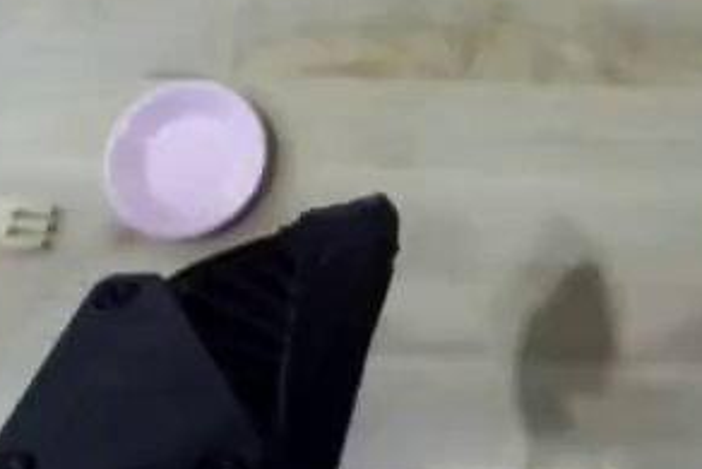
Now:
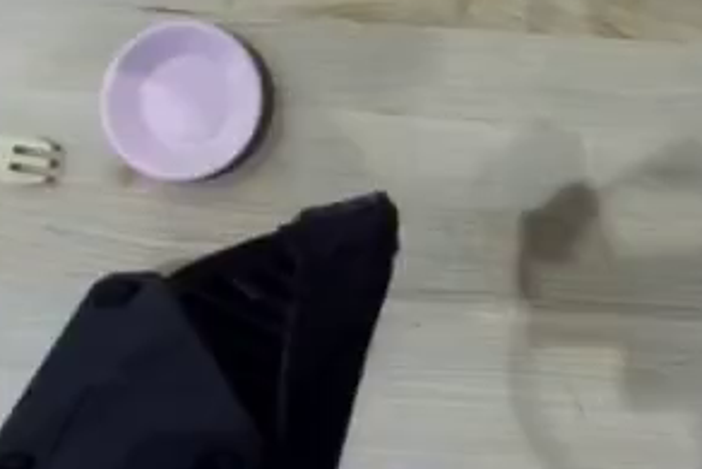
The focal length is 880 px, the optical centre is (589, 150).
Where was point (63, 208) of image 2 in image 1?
[58, 272]
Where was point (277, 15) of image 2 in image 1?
[284, 76]
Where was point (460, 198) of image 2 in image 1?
[466, 250]
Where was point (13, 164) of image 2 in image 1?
[10, 229]
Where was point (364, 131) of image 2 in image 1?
[368, 185]
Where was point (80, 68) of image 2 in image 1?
[86, 133]
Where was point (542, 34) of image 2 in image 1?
[547, 84]
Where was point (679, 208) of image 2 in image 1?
[694, 253]
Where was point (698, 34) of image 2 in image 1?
out of view
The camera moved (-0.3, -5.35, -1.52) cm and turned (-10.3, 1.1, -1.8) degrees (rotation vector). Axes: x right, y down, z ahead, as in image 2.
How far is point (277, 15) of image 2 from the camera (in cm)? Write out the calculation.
Match in image 1: (284, 76)
Lens distortion: small
Corrected for the turn = (284, 76) rotated by (10.3, -1.1, 1.8) degrees = (260, -99)
Parallax in y = -99 − 15 = -114 px
Pixels from centre = -99 − 150 = -249 px
Depth = (focal length × move down − pixels from centre × move ahead) ÷ parallax = (880 × (-5.35) − (-249) × (-1.52)) ÷ (-114) = (-4708 − 378.48) ÷ (-114) = -5086.48 ÷ (-114) = 44.6 cm
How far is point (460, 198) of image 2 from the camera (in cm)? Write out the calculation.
Match in image 1: (466, 250)
Lens distortion: small
Corrected for the turn = (466, 250) rotated by (10.3, -1.1, 1.8) degrees = (449, 87)
Parallax in y = 87 − 198 = -111 px
Pixels from centre = 87 − 150 = -63 px
Depth = (focal length × move down − pixels from centre × move ahead) ÷ parallax = (880 × (-5.35) − (-63) × (-1.52)) ÷ (-111) = (-4708 − 95.76) ÷ (-111) = -4803.76 ÷ (-111) = 43.3 cm
